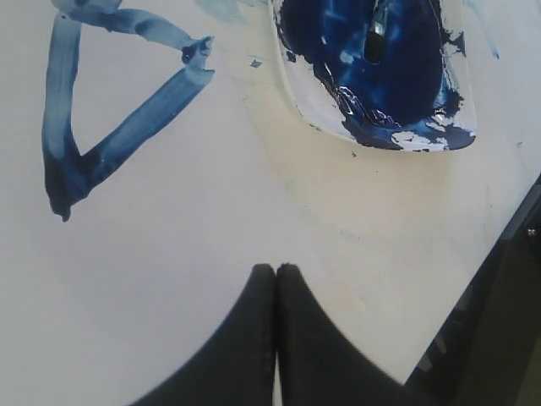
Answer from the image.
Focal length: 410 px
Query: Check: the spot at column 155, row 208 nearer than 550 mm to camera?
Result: yes
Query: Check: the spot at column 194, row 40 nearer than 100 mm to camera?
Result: no
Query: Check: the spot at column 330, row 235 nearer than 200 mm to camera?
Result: no
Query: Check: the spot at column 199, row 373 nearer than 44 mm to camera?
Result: no
